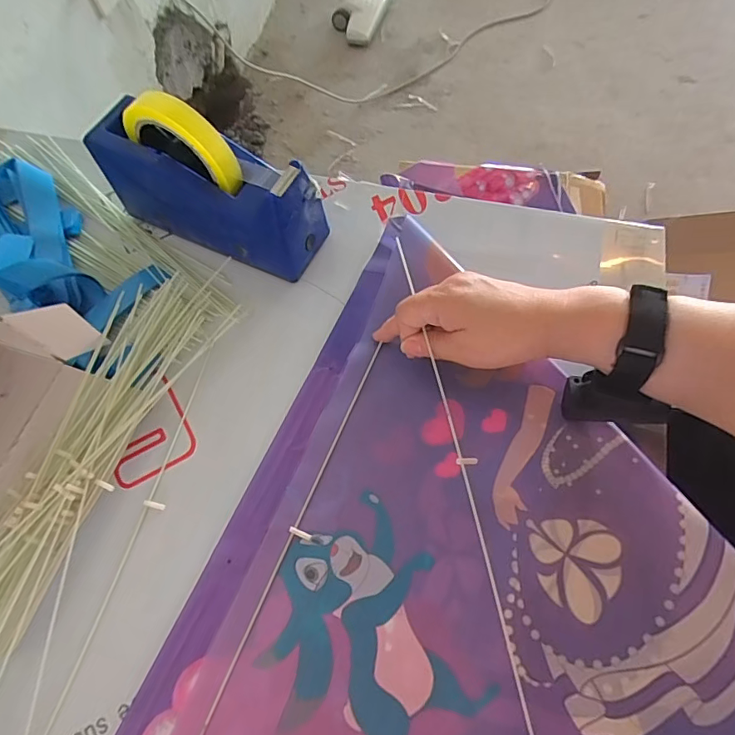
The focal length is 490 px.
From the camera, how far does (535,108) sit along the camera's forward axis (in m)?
1.139

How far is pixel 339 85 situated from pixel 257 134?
25.5 cm

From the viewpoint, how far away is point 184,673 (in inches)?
13.15

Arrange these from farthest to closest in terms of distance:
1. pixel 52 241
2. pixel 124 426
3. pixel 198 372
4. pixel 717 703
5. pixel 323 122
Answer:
pixel 323 122 > pixel 52 241 > pixel 198 372 > pixel 124 426 > pixel 717 703

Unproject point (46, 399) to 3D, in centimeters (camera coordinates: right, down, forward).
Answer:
(-27.1, 2.7, 41.2)

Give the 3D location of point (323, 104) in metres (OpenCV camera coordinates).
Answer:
(-0.106, -0.625, 1.159)

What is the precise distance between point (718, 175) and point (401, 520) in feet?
3.611

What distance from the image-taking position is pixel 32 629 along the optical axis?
338mm

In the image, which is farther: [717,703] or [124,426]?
[124,426]

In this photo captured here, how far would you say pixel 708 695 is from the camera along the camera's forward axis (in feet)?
1.007

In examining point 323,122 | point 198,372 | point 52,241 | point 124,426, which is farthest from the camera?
point 323,122

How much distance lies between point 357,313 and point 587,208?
2.206ft

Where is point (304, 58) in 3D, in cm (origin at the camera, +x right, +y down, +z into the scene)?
(-16.4, -80.8, 127.7)

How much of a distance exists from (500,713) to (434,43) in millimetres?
1427

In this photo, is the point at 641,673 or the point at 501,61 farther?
the point at 501,61

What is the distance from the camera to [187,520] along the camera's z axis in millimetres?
378

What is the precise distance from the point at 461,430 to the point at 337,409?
0.104 metres

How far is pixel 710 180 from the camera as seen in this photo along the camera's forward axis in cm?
103.0

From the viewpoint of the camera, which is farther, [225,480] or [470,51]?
[470,51]

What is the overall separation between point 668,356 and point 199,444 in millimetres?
351

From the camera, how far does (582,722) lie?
308 mm

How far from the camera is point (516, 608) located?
1.103 feet

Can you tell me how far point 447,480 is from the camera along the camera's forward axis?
0.378m
